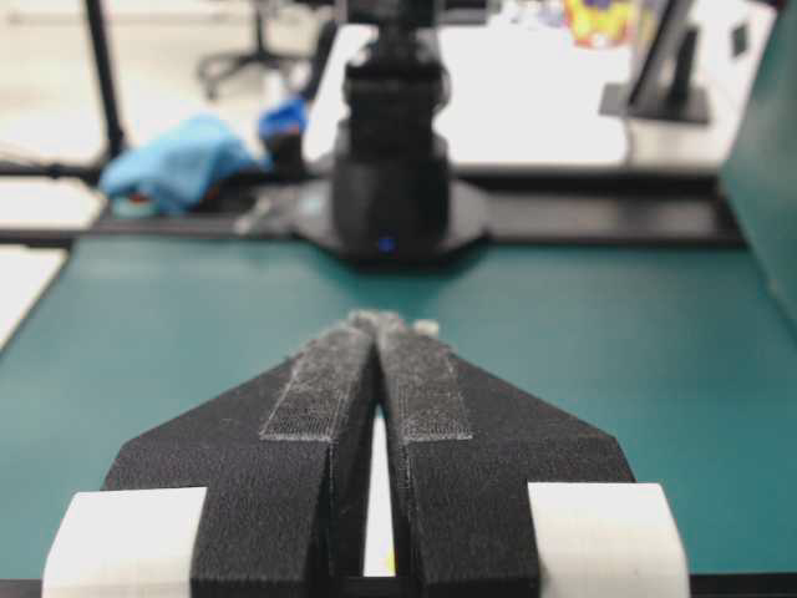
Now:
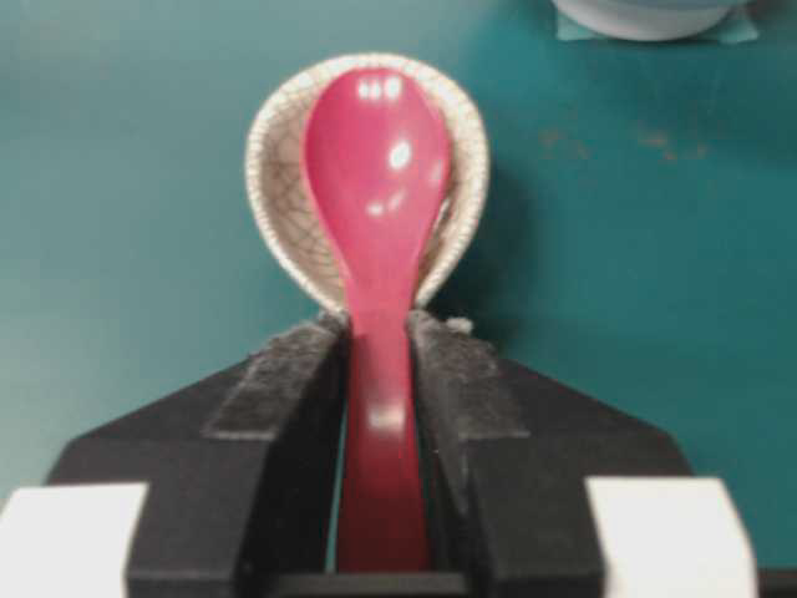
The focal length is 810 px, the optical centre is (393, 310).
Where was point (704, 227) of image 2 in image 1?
out of view
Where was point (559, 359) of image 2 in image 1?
out of view
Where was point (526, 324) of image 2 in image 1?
out of view
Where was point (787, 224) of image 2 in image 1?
out of view
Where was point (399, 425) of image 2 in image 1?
out of view
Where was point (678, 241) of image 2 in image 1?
out of view
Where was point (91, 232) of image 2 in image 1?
out of view
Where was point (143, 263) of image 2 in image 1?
out of view
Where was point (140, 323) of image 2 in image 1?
out of view
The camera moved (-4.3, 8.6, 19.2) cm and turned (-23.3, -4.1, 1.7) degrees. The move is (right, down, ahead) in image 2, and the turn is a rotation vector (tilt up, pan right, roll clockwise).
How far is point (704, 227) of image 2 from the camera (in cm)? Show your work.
Match in image 1: out of view, so can't triangulate
Estimated depth ≈ 22.7 cm
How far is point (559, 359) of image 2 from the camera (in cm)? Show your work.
Match in image 1: out of view, so can't triangulate
Estimated depth ≈ 20.4 cm
